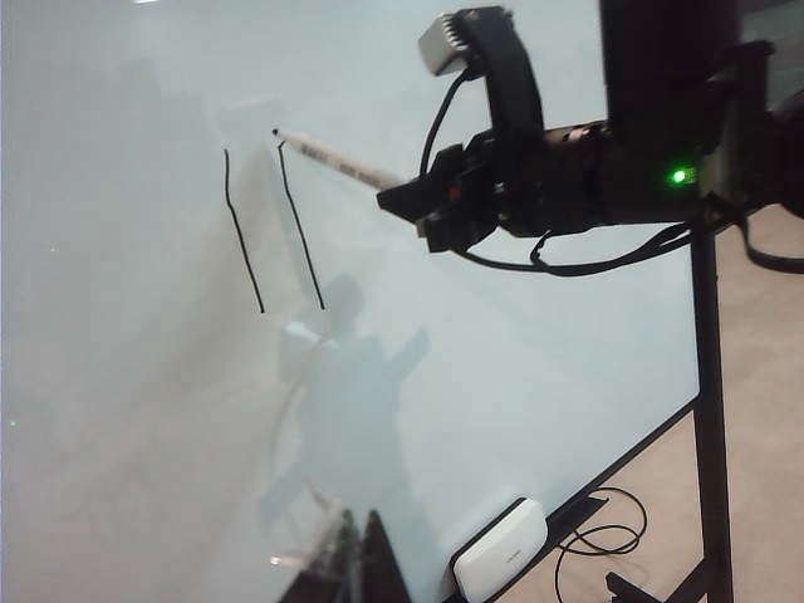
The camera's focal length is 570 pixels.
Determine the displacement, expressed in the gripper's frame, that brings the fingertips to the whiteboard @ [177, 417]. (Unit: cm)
17.3 centimetres left, 20.9 centimetres down and 27.3 centimetres forward
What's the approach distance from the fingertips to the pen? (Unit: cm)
33.0 centimetres
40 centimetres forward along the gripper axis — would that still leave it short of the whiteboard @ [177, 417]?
No
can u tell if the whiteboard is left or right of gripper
Left
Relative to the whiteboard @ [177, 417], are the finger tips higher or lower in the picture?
Lower
